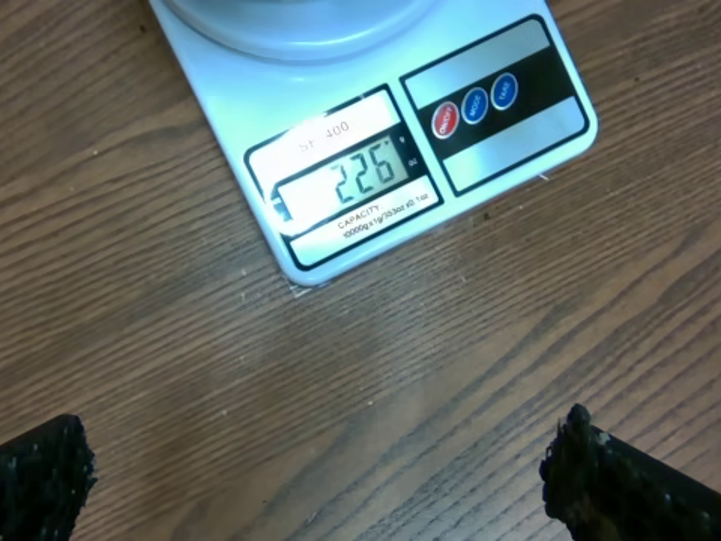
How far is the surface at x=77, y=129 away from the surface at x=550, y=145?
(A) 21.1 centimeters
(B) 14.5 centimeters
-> (A)
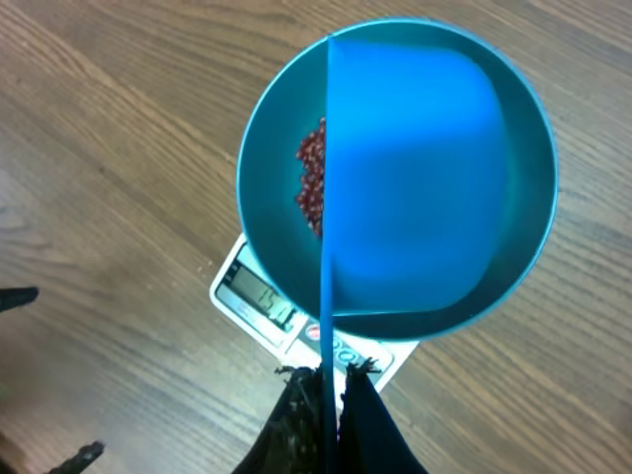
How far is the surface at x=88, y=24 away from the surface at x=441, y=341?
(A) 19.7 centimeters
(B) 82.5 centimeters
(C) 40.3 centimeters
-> (C)
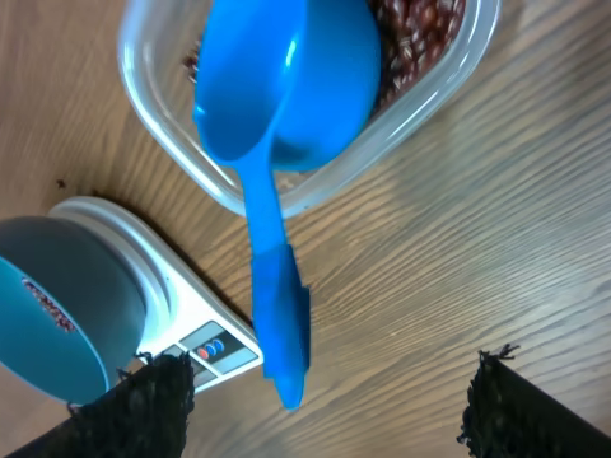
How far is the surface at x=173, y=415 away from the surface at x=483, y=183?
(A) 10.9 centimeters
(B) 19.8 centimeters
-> (B)
